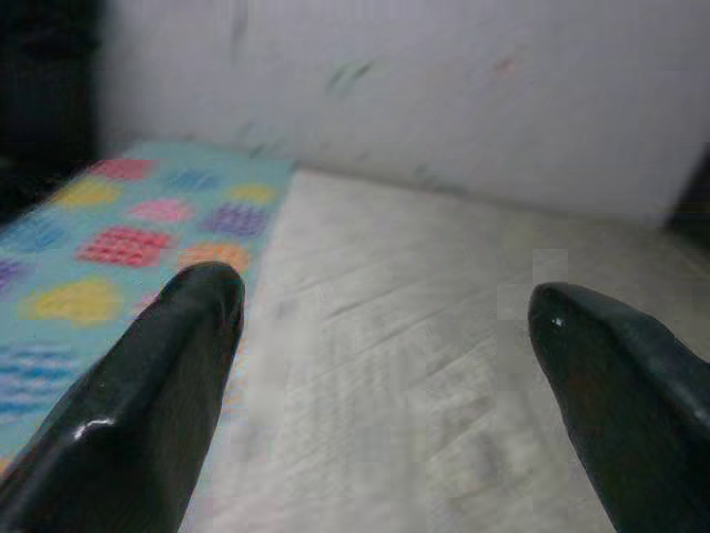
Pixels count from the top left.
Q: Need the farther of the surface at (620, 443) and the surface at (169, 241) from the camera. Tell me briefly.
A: I think the surface at (169, 241).
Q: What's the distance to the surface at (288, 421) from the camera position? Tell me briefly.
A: Its depth is about 562 millimeters.
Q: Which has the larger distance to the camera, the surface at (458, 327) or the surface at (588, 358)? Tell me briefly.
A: Farther: the surface at (458, 327)
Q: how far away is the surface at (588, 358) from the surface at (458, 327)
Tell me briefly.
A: About 737 millimeters, straight-line.
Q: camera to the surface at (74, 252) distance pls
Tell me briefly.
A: The surface at (74, 252) sits about 783 millimeters away.
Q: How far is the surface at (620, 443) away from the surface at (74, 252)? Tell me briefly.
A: ~895 millimeters
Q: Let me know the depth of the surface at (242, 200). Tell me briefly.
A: I'd estimate 1069 millimeters.
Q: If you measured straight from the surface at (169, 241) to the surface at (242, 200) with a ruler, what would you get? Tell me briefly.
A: Looks like 248 millimeters.
